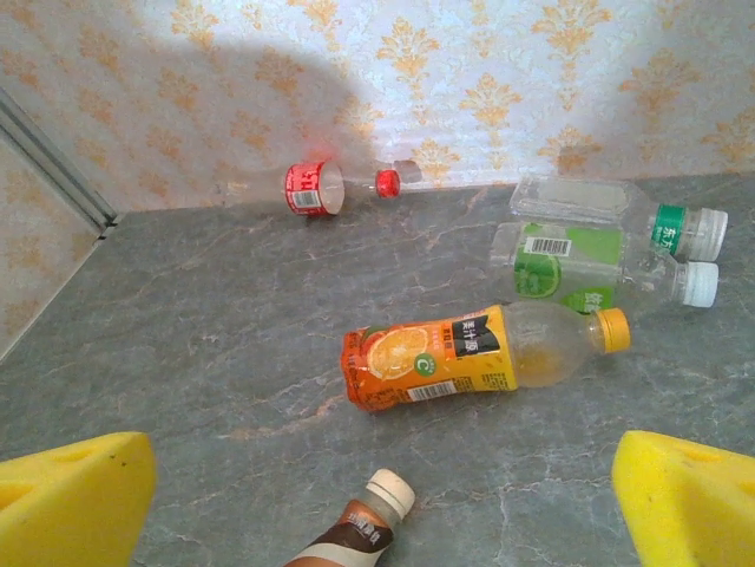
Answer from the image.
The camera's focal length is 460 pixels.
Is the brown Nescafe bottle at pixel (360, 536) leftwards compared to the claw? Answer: yes
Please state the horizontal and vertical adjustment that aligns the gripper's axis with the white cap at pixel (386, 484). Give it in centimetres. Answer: 0.2 right, 18.1 down
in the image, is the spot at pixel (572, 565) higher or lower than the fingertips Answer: lower
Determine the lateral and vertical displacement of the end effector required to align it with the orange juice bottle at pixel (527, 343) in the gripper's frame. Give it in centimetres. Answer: 9.9 right, 10.4 down
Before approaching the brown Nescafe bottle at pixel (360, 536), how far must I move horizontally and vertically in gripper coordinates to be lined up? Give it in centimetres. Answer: 1.4 left, 19.2 down
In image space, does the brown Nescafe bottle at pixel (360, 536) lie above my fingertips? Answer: no
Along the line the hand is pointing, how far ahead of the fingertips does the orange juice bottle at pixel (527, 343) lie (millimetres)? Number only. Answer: 195
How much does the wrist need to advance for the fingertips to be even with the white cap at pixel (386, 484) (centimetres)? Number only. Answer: 14.4
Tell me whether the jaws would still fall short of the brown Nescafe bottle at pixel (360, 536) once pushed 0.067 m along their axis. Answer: yes
